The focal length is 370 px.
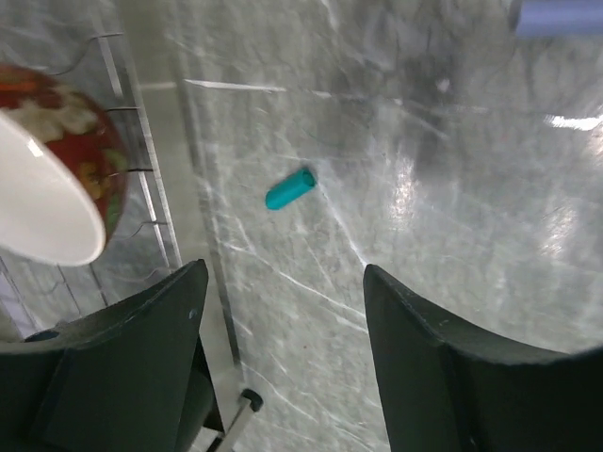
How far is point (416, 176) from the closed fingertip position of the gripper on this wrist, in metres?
0.084

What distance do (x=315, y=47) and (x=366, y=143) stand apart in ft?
0.168

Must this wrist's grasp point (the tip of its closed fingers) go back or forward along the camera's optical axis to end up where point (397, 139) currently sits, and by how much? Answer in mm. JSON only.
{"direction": "forward", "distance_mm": 28}

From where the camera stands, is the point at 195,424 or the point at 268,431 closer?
the point at 195,424

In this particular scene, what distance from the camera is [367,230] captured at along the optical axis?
0.685 feet

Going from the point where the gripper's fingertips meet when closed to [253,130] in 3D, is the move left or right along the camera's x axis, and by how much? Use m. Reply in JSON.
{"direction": "left", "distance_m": 0.020}

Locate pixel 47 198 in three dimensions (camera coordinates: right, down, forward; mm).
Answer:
(-135, -16, 195)

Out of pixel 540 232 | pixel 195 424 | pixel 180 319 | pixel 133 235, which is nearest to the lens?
pixel 180 319

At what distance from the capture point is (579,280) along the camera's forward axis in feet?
0.573

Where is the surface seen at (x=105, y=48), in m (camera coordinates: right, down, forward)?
(-0.118, -0.109, 0.220)

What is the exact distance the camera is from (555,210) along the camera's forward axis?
0.539 ft

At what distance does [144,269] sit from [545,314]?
11.24 inches

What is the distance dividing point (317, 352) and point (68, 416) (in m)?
0.230

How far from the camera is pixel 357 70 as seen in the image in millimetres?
169

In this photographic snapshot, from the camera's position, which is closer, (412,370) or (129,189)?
(412,370)

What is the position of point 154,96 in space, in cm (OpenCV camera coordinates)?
(-8.2, -7.4, 20.6)

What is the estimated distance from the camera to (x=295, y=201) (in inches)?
8.64

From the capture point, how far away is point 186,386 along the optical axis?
0.124m

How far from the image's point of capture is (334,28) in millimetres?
165

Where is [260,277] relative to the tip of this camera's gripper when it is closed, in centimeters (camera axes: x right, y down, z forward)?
(-2.2, 1.7, 11.4)

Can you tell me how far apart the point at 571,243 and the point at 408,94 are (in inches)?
4.00

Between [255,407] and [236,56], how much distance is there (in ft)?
0.978

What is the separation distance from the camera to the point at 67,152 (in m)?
0.161

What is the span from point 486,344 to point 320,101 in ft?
0.471

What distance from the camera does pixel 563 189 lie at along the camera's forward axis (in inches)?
6.25

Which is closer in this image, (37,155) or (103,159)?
(37,155)

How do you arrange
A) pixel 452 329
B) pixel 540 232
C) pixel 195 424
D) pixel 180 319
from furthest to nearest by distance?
pixel 195 424 → pixel 540 232 → pixel 180 319 → pixel 452 329
